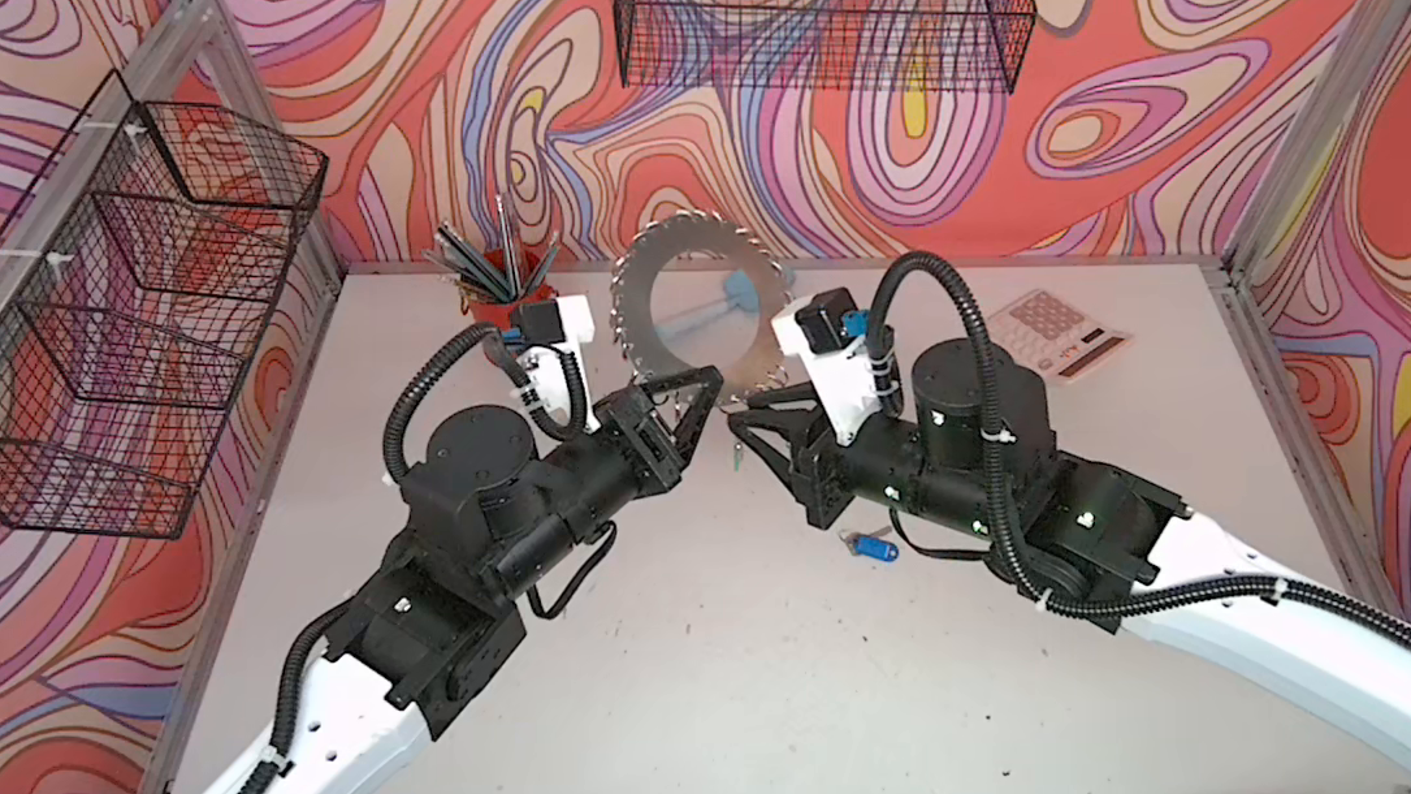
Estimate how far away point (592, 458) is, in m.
0.59
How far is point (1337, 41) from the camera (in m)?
1.05
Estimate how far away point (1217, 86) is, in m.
1.10
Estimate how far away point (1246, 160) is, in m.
1.18
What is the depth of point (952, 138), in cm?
115.9
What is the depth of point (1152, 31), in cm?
105.3
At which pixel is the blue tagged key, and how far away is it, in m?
(860, 544), 0.979 m
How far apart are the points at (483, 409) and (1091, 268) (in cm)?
97.9
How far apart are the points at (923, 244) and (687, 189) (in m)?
0.32
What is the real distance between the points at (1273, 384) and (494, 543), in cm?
101.7
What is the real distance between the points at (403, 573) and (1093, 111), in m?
0.94
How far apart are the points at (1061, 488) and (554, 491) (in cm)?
29.9
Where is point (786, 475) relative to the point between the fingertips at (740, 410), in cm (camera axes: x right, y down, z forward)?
3.1, 4.2, -3.8
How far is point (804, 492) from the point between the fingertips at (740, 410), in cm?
8.8
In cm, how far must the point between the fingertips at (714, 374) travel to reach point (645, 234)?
10.9
